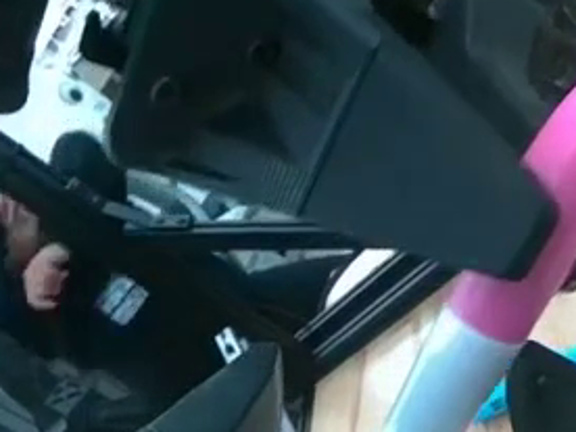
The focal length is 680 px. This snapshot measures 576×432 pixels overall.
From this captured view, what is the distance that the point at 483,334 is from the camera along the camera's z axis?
0.297 feet

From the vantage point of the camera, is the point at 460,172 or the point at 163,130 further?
the point at 163,130

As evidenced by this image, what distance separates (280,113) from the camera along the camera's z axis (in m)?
0.118

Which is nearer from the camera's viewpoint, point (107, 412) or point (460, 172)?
point (460, 172)

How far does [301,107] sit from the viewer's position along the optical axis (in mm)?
115

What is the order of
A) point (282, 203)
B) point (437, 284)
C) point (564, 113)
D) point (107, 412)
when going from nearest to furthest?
point (564, 113) → point (282, 203) → point (437, 284) → point (107, 412)

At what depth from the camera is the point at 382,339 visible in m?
0.606

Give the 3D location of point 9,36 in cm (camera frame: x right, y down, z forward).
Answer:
(-5.3, -3.4, 13.5)

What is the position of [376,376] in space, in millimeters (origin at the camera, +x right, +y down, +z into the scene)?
(77, 138, 574)

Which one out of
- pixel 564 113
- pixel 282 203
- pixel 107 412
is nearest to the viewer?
pixel 564 113

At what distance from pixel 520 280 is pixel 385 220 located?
23 mm

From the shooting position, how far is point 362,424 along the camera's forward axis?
54.5 centimetres

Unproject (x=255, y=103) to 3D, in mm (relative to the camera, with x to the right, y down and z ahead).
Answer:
(-5, -20, 122)

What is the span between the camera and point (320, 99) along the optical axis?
112mm

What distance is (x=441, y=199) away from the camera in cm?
9.4

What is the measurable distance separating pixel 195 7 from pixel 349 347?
0.543 meters

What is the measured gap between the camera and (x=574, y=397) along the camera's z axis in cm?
8.0

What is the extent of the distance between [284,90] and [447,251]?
44mm

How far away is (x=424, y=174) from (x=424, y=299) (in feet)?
1.670

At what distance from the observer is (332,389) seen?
626 millimetres

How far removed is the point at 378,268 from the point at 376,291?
0.087 ft

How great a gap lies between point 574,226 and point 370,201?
0.099 feet

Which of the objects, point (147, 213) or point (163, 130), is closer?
point (163, 130)
